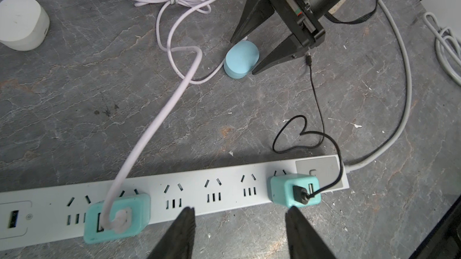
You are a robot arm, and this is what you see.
the blue headset case width estimate: 43mm
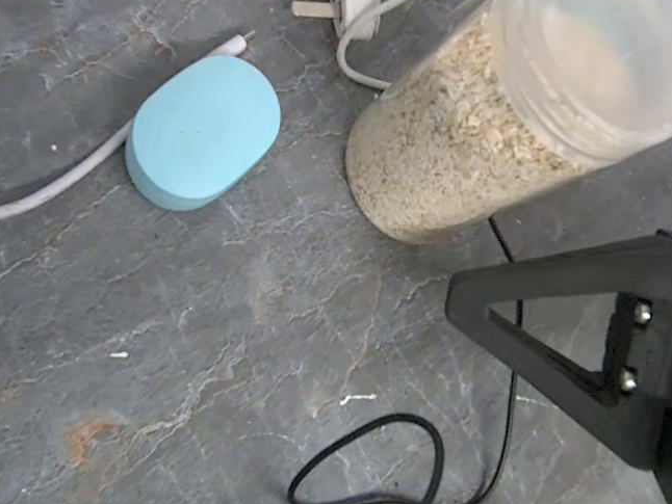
the blue earbud case width estimate: 41mm
